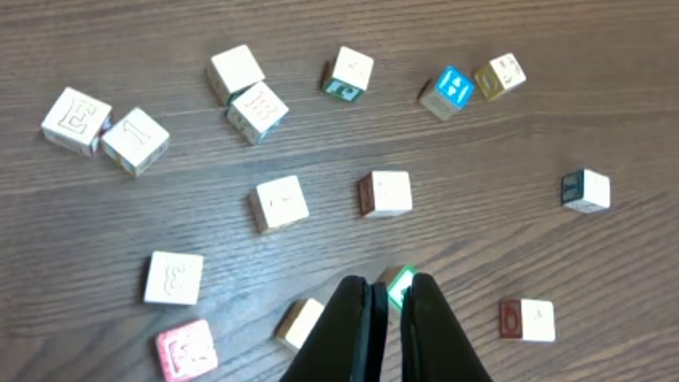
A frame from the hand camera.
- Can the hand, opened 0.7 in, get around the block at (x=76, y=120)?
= No.
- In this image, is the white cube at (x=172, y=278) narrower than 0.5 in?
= No.
